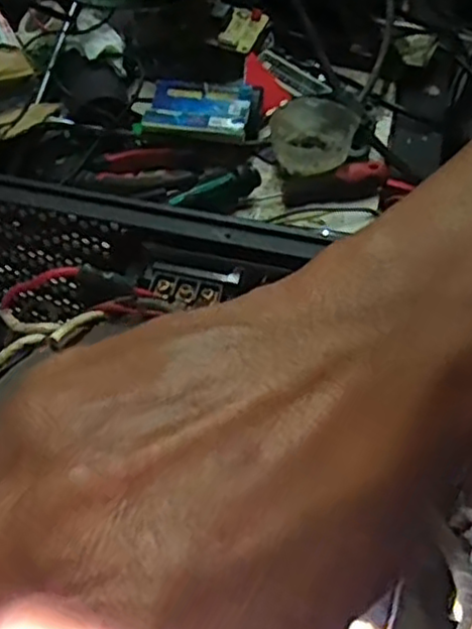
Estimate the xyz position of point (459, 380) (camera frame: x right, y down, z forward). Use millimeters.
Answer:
(51, 14, 175)

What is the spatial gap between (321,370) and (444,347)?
1.28 inches

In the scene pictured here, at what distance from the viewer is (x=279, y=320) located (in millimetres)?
172

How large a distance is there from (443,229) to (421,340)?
0.116ft

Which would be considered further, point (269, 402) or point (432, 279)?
point (432, 279)

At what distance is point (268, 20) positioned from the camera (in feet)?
2.03

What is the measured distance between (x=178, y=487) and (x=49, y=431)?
2.8 cm

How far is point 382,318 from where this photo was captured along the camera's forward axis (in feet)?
0.56

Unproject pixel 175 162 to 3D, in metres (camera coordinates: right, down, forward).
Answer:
(-0.048, -0.122, 0.554)

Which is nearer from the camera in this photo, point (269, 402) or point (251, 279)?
point (269, 402)

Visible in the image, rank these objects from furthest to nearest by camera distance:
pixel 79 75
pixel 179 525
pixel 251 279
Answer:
pixel 79 75
pixel 251 279
pixel 179 525

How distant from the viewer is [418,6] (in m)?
0.72

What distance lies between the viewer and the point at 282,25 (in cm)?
62.3

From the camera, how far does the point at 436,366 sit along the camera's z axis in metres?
0.17

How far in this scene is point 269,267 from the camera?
1.109 feet

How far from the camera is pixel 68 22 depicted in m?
0.57

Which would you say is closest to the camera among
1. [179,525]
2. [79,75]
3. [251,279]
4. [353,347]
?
[179,525]

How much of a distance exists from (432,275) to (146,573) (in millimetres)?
98

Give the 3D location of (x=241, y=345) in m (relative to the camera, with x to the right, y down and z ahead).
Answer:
(0.001, 0.007, 0.165)

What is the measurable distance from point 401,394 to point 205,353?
0.04 metres

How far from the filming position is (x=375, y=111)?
1.997ft
